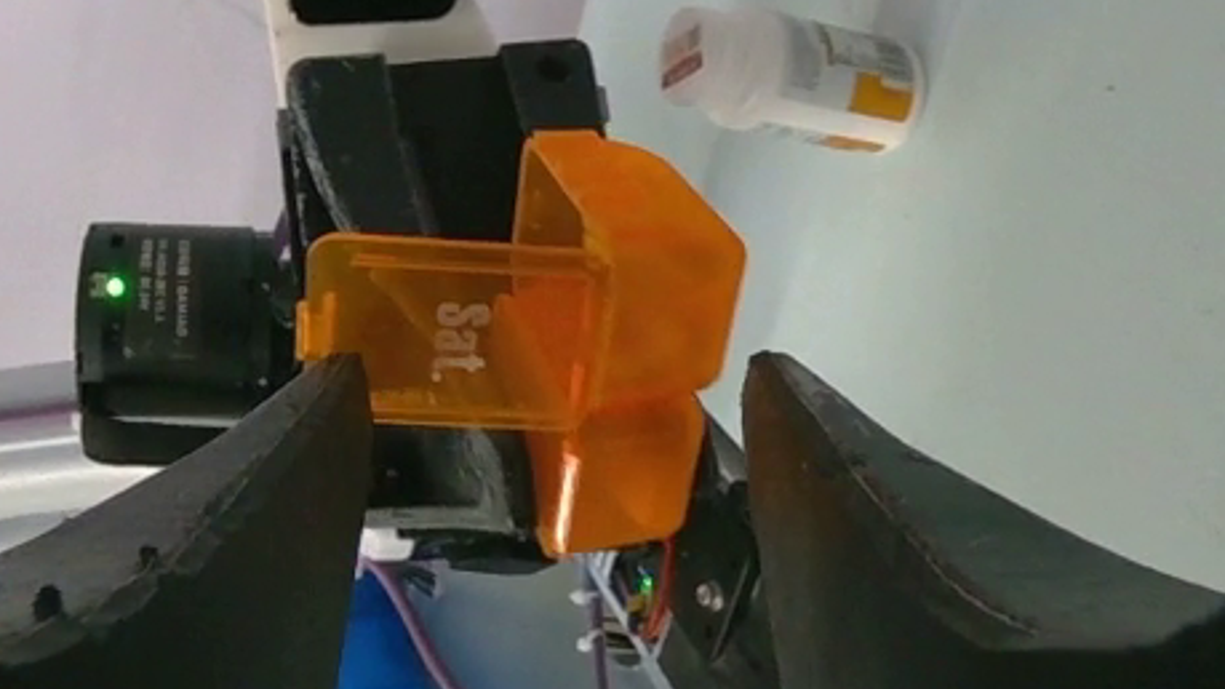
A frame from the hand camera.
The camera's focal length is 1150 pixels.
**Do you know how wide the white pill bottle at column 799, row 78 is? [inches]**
1.8 inches

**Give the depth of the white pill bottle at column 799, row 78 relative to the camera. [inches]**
17.7 inches

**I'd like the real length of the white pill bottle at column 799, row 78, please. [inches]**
4.4 inches

